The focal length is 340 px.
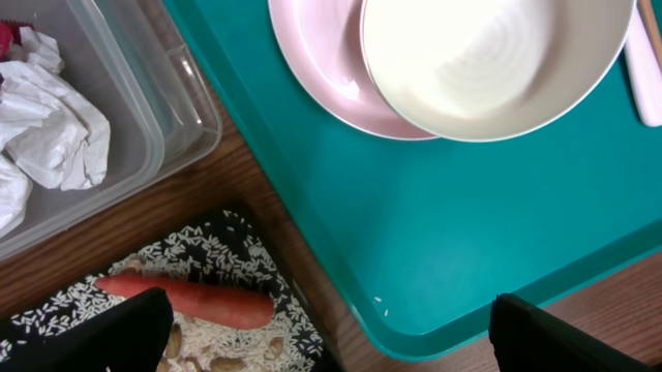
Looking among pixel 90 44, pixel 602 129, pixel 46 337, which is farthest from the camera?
pixel 46 337

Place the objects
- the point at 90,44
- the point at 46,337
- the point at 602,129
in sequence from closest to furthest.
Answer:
the point at 90,44 → the point at 602,129 → the point at 46,337

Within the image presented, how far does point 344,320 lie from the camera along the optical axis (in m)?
0.287

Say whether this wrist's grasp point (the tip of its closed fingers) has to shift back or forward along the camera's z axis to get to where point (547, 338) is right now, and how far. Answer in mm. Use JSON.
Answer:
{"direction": "back", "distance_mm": 24}

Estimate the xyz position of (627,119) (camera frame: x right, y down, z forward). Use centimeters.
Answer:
(22.2, -5.1, 25.0)

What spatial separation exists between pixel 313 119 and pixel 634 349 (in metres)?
0.358

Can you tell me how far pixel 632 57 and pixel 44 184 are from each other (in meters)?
0.408

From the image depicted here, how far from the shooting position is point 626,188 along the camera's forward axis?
263mm

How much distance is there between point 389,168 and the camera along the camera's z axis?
25.3 centimetres

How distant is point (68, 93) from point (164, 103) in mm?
54

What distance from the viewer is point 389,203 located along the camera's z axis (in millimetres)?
259

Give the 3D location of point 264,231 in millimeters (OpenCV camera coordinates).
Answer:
(-53, 35, 264)

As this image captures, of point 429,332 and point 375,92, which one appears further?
point 429,332

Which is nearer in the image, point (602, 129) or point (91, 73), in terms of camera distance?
point (91, 73)

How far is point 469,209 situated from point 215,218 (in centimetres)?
19.6

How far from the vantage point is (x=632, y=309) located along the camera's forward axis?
29.6cm

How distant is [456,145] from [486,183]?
40 millimetres

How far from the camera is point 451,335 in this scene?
280 mm

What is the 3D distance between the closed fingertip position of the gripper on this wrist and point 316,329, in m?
0.206

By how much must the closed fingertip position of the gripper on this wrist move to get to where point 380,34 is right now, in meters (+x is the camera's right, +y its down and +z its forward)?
(0.028, -0.120, 0.095)

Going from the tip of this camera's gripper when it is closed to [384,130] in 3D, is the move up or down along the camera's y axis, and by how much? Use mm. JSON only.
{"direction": "up", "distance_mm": 71}

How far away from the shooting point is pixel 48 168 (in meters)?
0.211

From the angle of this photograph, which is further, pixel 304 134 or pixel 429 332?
pixel 429 332

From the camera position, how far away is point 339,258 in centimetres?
26.6

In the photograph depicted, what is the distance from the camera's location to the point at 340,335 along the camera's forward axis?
290 mm

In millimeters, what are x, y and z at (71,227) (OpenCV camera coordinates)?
(-200, 32, 256)

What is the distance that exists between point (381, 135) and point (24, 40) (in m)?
0.219
